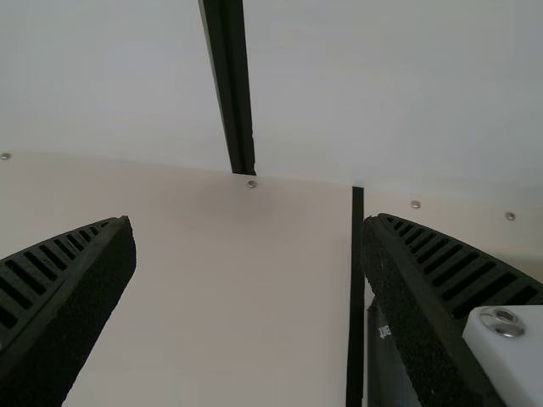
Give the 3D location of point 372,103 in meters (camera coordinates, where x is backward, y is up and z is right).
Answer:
(-0.395, 0.118, 0.120)

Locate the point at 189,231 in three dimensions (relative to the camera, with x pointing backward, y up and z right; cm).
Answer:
(-48.9, -4.2, -12.1)

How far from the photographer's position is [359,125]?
42.8 centimetres

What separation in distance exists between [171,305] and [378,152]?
346 millimetres

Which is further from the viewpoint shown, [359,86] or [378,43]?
[359,86]

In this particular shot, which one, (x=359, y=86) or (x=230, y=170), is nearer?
(x=359, y=86)

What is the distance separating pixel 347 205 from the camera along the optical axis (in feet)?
1.680

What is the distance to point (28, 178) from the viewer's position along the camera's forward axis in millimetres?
546

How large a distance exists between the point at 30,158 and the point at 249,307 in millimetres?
462

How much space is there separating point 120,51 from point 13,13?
114 millimetres

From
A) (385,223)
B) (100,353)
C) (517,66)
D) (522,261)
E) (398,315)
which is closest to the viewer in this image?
(398,315)

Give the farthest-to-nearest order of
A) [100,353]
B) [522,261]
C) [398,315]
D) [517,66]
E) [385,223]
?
[522,261], [100,353], [517,66], [385,223], [398,315]

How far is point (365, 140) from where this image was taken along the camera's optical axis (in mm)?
446

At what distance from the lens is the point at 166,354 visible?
0.399 metres

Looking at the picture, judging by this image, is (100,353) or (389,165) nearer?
(100,353)

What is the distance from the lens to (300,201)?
516 mm

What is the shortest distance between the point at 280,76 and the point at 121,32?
0.182 m

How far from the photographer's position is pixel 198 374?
1.269 feet

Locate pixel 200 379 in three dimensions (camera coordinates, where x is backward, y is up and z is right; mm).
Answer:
(-384, -205, -83)

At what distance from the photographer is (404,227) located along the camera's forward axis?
100 mm

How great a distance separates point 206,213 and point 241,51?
0.241 metres

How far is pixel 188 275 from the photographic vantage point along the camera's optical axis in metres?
0.453

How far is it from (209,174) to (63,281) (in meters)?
0.477
